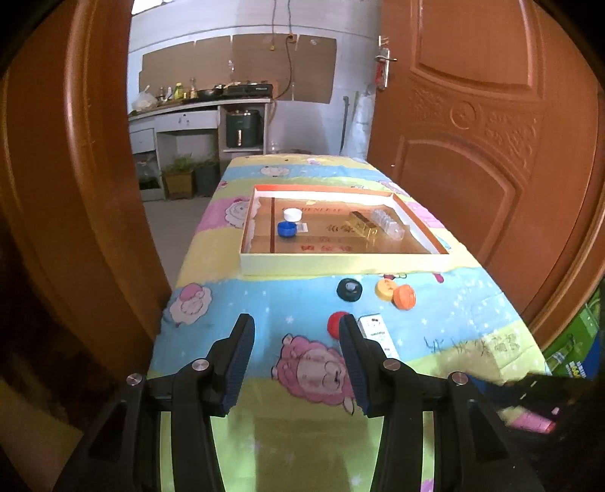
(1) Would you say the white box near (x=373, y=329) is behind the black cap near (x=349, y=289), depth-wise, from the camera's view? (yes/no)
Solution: No.
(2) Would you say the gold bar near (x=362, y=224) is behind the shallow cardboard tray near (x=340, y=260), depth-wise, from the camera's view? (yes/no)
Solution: Yes.
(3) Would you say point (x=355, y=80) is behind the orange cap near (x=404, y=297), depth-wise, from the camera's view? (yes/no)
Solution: Yes.
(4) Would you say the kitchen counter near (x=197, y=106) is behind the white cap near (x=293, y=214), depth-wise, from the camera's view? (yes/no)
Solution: Yes.
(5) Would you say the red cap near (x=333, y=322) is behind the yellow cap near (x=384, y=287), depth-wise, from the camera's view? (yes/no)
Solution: No.
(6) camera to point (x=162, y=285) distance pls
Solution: ~24.3 cm.
